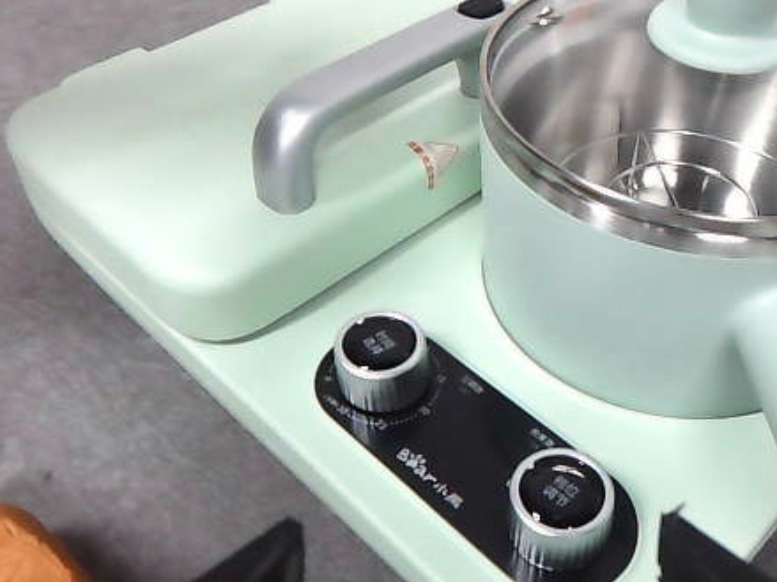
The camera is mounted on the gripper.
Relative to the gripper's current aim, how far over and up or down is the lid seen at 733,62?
right 0.082 m, up 0.065 m
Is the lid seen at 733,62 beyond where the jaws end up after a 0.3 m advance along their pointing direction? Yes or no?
no
